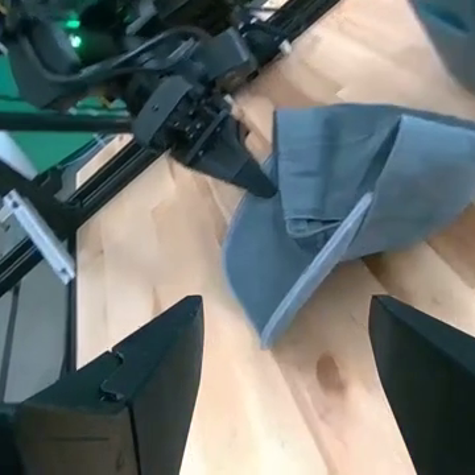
The lateral offset of the cap at (364,198) from the gripper fingertips is 2.4 inches to the right.
The camera's distance to the cap at (364,198) comes out to 10.5 inches.
